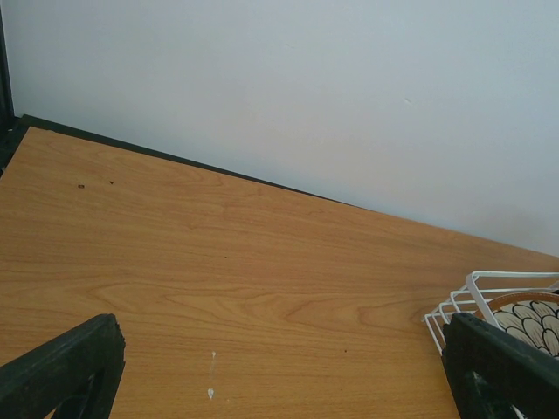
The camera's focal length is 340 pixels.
1. Depth reading at the spot at 506,86?
452 mm
2. Depth reading at the spot at 429,190?
601 mm
3. Depth reading at the spot at 159,178?
434 mm
4. Depth reading at the spot at 515,325?
387 mm
